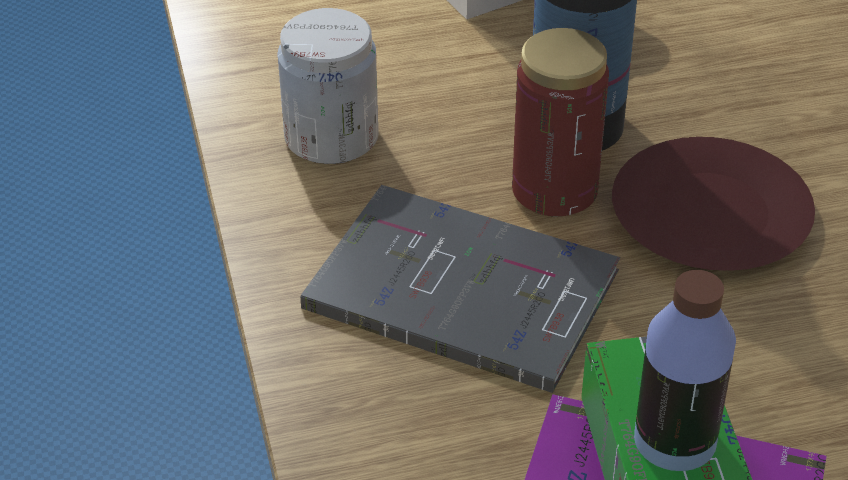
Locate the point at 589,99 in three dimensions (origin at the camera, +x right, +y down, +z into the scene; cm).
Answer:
(13.4, -11.4, 130.8)

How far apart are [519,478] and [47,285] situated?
1.43 m

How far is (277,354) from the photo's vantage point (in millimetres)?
1278

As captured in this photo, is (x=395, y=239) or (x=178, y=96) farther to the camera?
(x=178, y=96)

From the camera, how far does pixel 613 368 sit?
44.84 inches

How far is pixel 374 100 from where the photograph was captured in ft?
4.69

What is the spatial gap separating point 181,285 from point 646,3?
1.06 meters

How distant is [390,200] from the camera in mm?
1390

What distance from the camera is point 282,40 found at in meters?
1.39

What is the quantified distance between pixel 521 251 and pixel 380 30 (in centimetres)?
35.8

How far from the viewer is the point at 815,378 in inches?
49.49

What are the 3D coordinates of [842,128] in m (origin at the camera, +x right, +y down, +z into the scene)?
(0.386, -0.103, 1.483)

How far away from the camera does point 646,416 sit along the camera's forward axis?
1056 millimetres

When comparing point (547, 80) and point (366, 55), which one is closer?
point (547, 80)

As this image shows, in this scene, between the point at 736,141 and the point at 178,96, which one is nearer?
the point at 736,141

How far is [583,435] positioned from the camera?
3.848 feet

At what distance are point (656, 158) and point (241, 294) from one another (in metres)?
0.39
